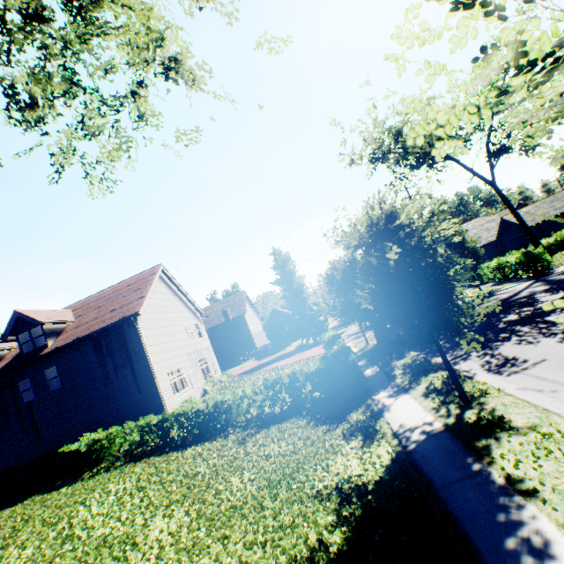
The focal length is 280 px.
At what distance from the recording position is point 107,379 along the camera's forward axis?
1789 cm

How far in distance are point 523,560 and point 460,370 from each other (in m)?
7.27

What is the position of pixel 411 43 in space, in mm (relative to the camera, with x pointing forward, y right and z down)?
(1878, 860, -1587)

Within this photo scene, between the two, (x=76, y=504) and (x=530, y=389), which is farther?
(x=76, y=504)

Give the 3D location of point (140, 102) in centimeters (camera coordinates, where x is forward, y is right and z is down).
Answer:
(1127, -565, -716)

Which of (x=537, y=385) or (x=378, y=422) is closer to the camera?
(x=537, y=385)

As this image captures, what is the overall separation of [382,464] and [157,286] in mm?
20335

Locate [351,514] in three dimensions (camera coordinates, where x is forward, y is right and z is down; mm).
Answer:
(5438, 1334, 4477)

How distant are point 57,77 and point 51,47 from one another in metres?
5.61

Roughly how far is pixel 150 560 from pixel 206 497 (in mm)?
1839

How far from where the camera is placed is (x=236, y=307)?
156ft

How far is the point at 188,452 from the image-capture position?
1109 centimetres

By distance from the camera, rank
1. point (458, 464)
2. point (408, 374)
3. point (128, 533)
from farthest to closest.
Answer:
1. point (408, 374)
2. point (128, 533)
3. point (458, 464)

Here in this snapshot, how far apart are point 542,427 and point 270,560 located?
5.82 metres

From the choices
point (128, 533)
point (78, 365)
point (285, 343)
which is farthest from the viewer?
point (285, 343)

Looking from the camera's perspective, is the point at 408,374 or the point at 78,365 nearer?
the point at 408,374

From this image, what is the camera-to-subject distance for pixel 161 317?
2106 cm

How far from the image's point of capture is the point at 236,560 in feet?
17.0

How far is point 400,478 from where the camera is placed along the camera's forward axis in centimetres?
605

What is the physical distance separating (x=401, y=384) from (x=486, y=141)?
83.3 feet

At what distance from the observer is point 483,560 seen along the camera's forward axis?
12.5 ft

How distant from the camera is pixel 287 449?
8953mm

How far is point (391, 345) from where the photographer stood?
1702cm
